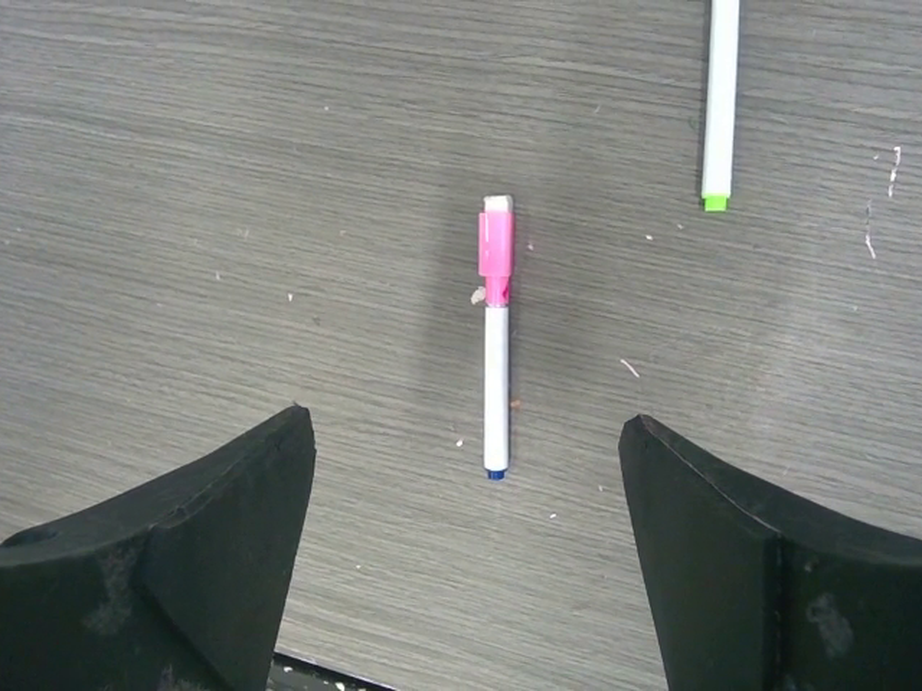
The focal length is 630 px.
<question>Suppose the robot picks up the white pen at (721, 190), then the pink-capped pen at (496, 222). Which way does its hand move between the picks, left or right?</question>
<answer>left</answer>
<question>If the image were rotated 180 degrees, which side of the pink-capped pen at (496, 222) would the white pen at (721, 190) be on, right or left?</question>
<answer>left</answer>
